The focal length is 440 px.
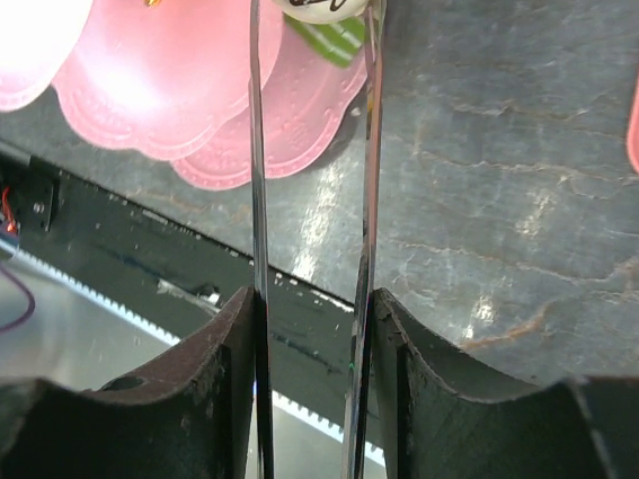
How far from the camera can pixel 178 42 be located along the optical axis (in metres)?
0.279

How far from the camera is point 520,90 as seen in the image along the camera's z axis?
303 mm

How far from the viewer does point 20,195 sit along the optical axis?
503 millimetres

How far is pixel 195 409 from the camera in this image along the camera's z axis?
0.205ft

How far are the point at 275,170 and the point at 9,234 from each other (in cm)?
38.6

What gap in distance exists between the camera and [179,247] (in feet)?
1.435

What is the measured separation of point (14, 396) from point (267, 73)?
0.242 m

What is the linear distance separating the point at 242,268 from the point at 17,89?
25.1cm

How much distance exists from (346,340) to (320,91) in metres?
0.210

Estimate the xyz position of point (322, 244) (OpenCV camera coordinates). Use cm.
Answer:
(0.3, 0.4, 38.0)

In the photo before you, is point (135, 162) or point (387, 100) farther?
point (135, 162)

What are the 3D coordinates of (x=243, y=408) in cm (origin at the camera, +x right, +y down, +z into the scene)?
(-1.8, 3.9, 10.2)

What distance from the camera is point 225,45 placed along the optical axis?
265 mm

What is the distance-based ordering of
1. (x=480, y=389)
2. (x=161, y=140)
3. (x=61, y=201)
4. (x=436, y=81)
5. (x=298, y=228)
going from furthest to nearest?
1. (x=61, y=201)
2. (x=298, y=228)
3. (x=436, y=81)
4. (x=161, y=140)
5. (x=480, y=389)

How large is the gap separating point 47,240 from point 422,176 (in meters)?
0.430

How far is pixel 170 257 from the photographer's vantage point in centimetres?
44.4

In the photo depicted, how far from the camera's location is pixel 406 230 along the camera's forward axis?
1.151 ft

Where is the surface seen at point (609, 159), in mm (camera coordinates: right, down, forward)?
(192, -53, 290)

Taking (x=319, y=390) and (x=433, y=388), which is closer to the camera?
(x=433, y=388)

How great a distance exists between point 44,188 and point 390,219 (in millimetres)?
387

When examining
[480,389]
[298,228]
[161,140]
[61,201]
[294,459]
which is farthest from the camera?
[61,201]

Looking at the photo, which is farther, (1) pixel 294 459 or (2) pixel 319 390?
(1) pixel 294 459

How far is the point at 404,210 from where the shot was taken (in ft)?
1.145
